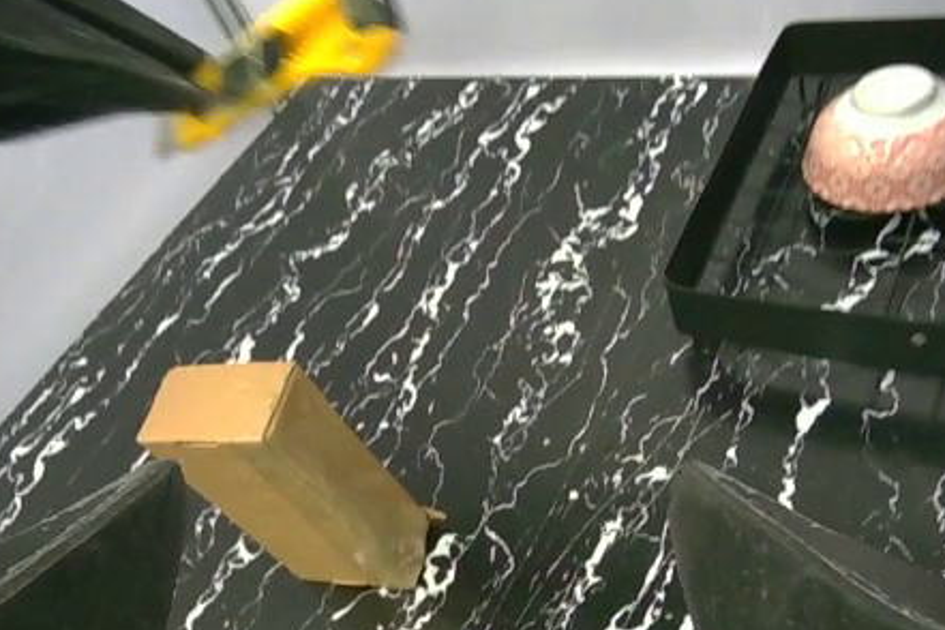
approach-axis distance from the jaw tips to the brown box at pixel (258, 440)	16.6 cm
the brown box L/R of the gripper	left
